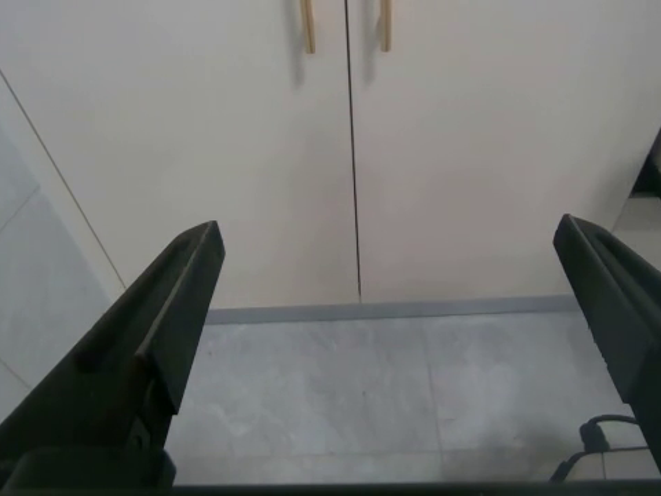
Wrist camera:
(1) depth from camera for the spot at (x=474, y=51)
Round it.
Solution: I'd estimate 51 cm.
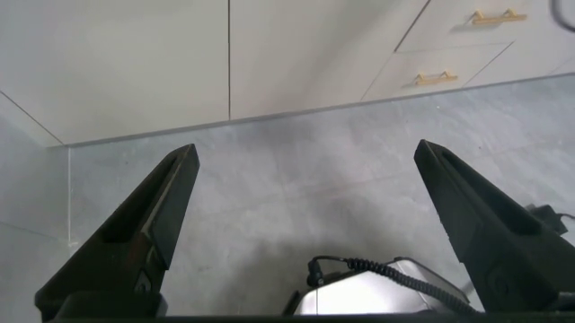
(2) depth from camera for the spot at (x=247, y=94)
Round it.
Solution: I'd estimate 74 cm.
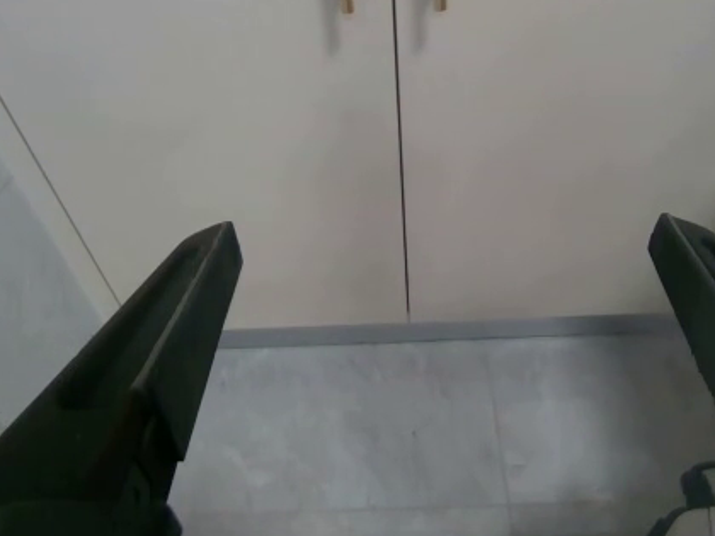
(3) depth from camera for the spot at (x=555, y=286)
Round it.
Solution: I'd estimate 77 cm.
